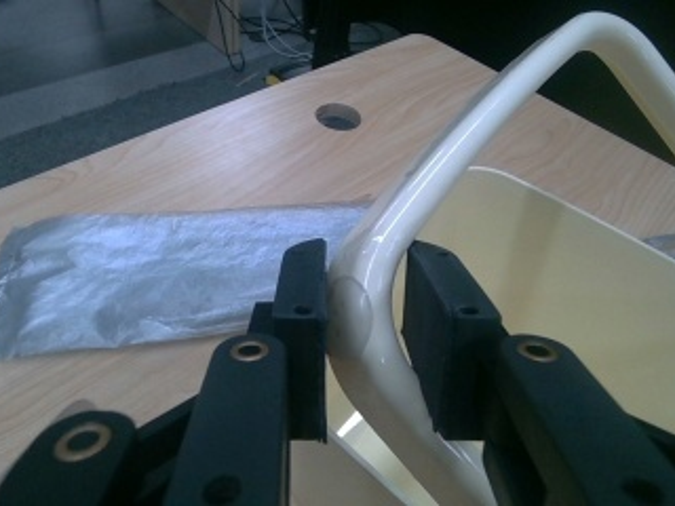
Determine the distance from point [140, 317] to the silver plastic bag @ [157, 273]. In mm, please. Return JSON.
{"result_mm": 38}
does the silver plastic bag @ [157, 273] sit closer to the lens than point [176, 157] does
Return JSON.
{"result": true}
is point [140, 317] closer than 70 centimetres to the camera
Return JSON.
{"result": true}
